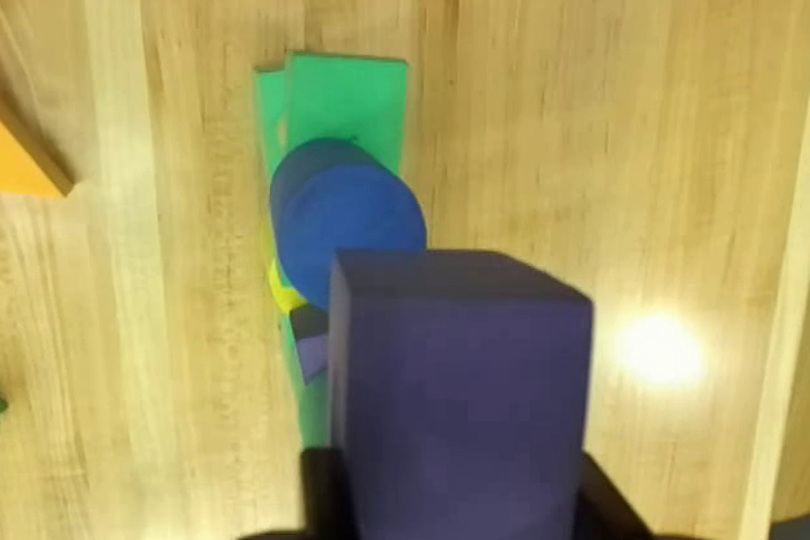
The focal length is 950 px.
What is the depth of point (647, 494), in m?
0.599
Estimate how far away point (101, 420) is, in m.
0.537
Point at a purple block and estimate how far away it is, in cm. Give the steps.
Position in the image: (456, 328)
Edges: (350, 481), (575, 496)
Size in the image = √((575 - 350)² + (496 - 481)²) = 225 px
Physical size ≈ 3.8 cm
Distance from the camera = focal length × physical size / size in the image = 950 × 3.8 / 225 = 16.0 cm
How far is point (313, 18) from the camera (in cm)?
47.2
